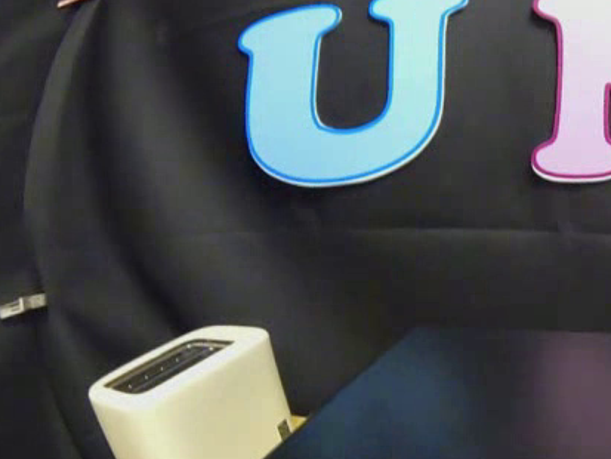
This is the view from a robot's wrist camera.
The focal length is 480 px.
[request] How distant is the toaster oven at 602,447 from the white toaster at 190,419? No need to be exact. Say it as you would aloud.
[reply] thirty-six centimetres
[request] How distant is the spot at pixel 275,144 from the spot at pixel 469,34? No need to be exact. Say it as you would aloud.
[reply] thirty centimetres
[request] How distant is the spot at pixel 339,440 from the spot at pixel 472,295? No need to be exact. Say it as you would aloud.
[reply] forty-two centimetres
[request] How distant is the spot at pixel 524,99 from the spot at pixel 530,153? No need to be exact. Say it as you would aloud.
[reply] eight centimetres
[request] Give me the range from the camera to the toaster oven at 602,447. No need to be exact. Say it as you would aloud.
[reply] fifteen centimetres
